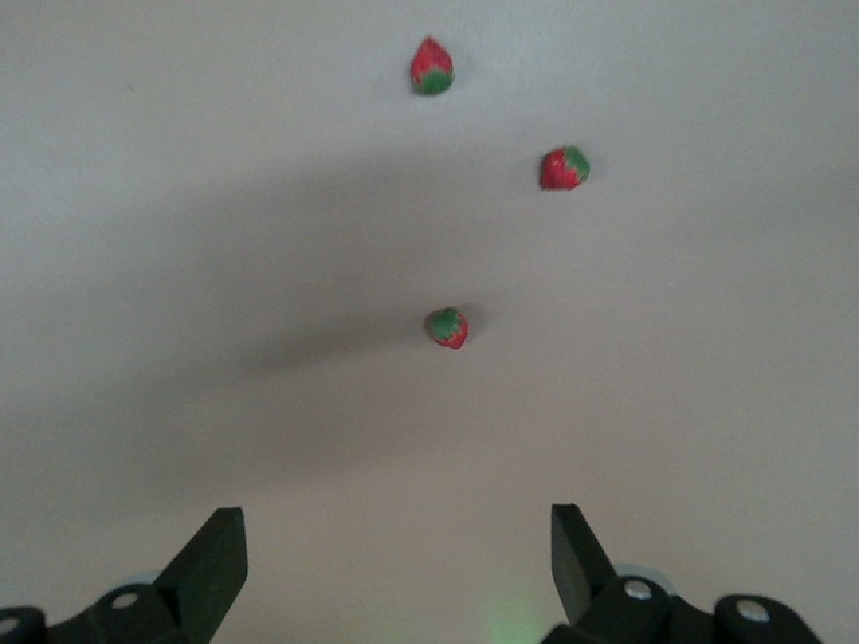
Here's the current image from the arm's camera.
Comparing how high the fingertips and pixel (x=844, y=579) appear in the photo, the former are higher.
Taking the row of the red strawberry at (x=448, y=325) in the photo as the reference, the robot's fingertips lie below it.
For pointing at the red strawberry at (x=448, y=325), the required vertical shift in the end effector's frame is up.
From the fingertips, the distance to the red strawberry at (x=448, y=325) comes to 10.8 inches.
